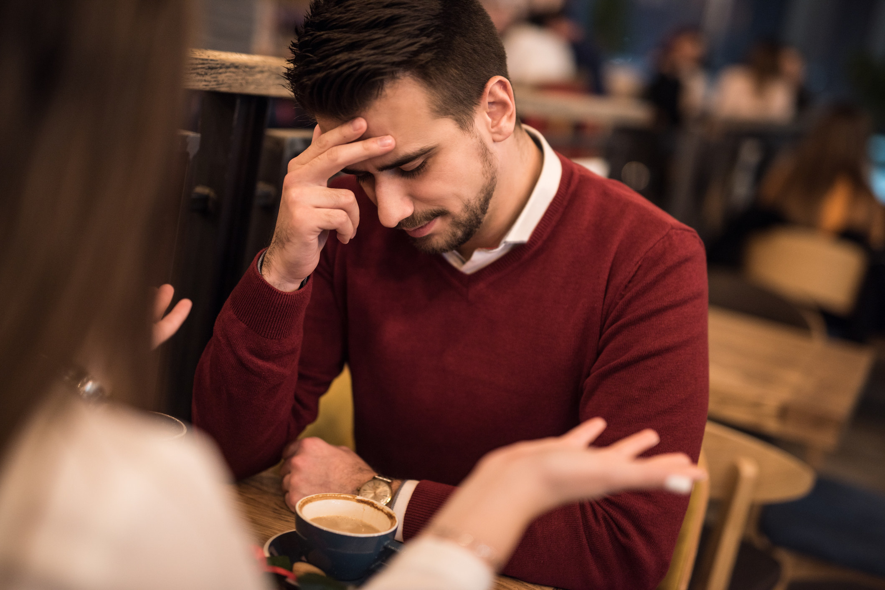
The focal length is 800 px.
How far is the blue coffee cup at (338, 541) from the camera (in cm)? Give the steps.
Edges: (295, 528), (396, 528)
Actual size ~ 11.9 cm
Size in the image = 396 - 295 = 101 px
Distance = focal length * actual size / size in the image = 800 * 11.9 / 101 = 94.3 cm
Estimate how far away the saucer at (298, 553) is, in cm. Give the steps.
Edges: (262, 547), (388, 560)
Actual size ~ 15.5 cm
Size in the image = sqrt((388 - 262)**2 + (560 - 547)**2) = 127 px
Distance = focal length * actual size / size in the image = 800 * 15.5 / 127 = 97.6 cm
